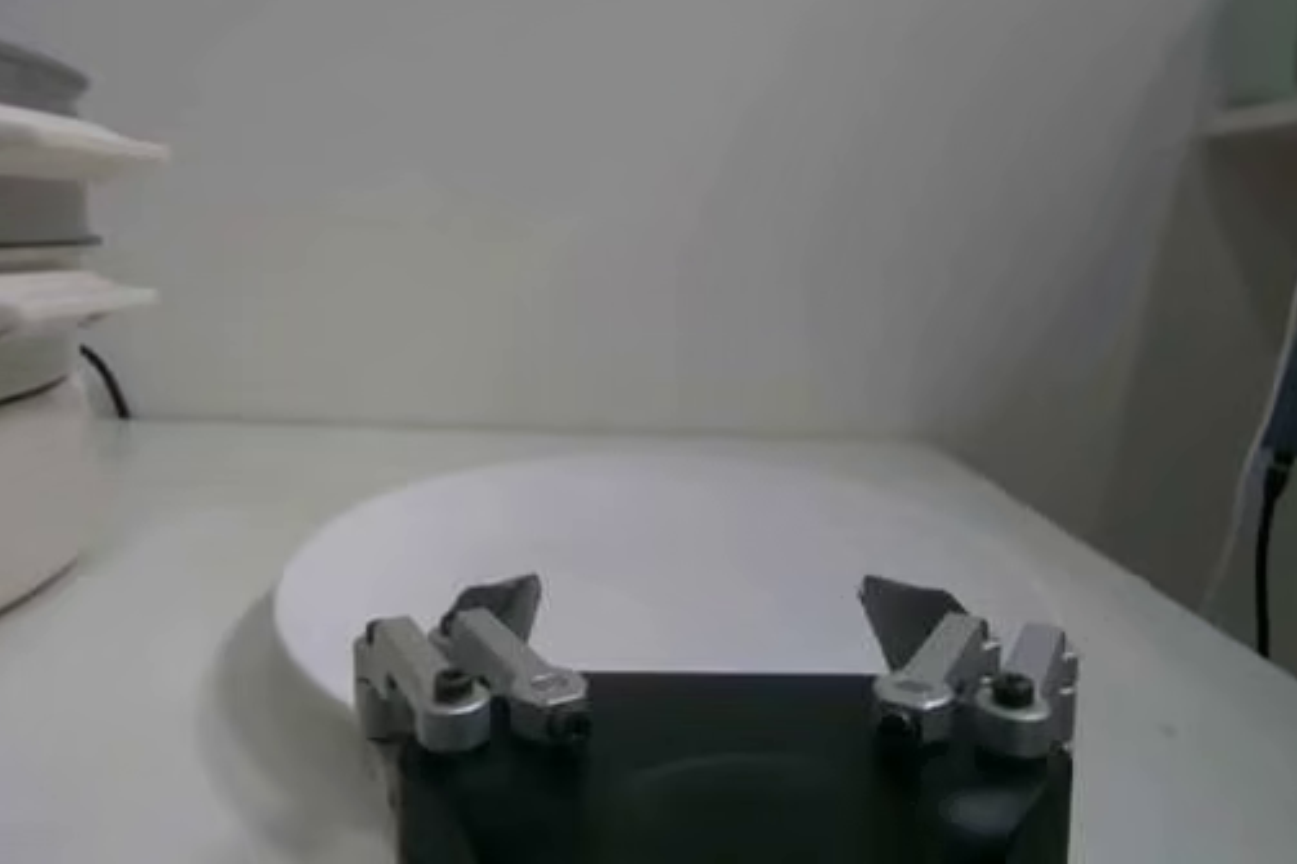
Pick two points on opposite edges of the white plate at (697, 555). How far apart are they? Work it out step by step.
Physical size ≈ 32.1 cm
Edges: (275, 590), (1006, 548)
Size in pixels = √((1006 - 275)² + (590 - 548)²) = 732 px
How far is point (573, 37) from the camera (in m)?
0.636
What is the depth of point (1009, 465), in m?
0.749
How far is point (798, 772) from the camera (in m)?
0.138
